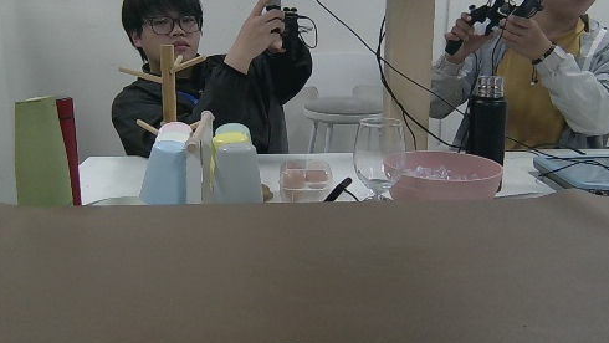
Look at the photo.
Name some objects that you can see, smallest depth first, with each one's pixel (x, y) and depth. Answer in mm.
blue cup: [164, 180]; 807 mm
clear wine glass: [379, 146]; 813 mm
pink bowl: [480, 178]; 996 mm
black bottle: [487, 106]; 1099 mm
white stool: [337, 113]; 2293 mm

